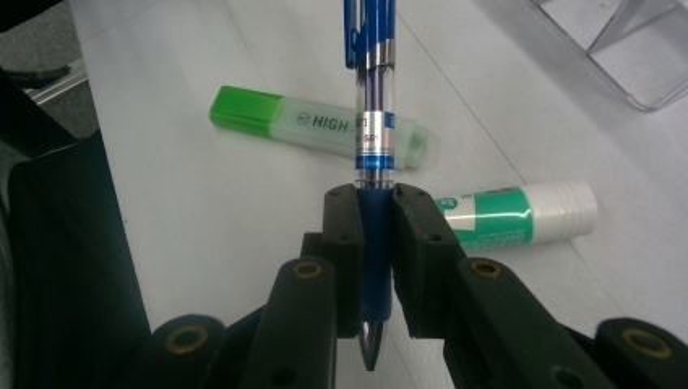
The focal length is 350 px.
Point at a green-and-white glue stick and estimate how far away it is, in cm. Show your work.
Location: (537, 213)
Edges: (514, 186), (521, 243)
Apparent span = sqrt((521 - 514)^2 + (243 - 186)^2) = 57 px
Real span ≈ 2.4 cm
Distance from the camera = focal length * real span / apparent span = 350 * 2.4 / 57 = 14.7 cm
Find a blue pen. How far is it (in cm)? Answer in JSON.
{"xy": [369, 18], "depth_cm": 8.9}
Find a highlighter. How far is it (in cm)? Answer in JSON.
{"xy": [299, 122], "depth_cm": 18.4}
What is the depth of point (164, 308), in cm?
17.9
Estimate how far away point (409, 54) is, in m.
0.203
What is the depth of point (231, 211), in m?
0.190
